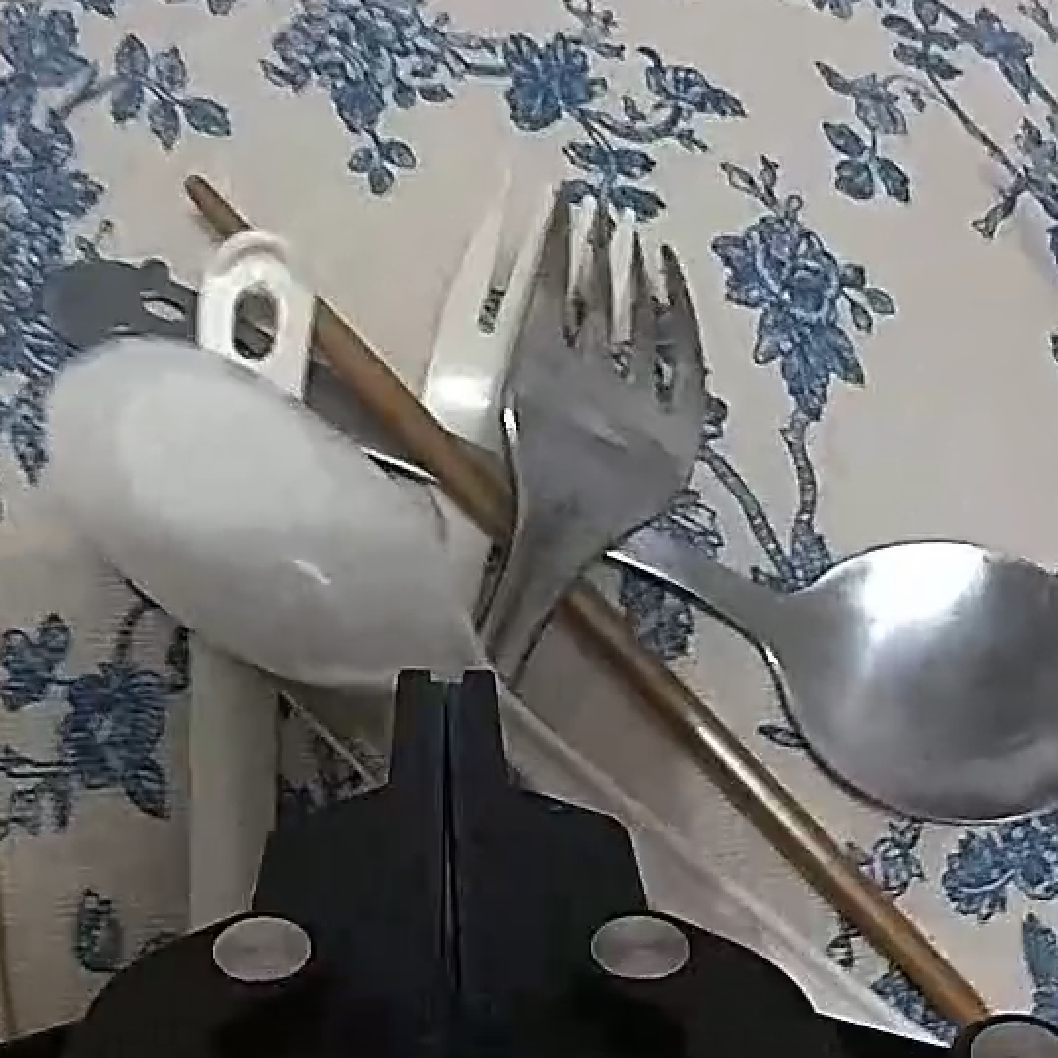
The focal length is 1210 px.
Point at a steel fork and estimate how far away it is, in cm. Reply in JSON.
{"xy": [605, 379], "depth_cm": 14.8}
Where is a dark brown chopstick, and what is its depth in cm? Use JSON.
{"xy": [702, 743], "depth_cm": 15.3}
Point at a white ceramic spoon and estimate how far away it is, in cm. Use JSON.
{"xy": [249, 493], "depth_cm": 13.3}
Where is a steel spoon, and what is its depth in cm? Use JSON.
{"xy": [940, 674], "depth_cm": 15.2}
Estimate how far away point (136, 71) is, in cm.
19.8
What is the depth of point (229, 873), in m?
0.136
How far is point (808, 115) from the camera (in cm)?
21.9
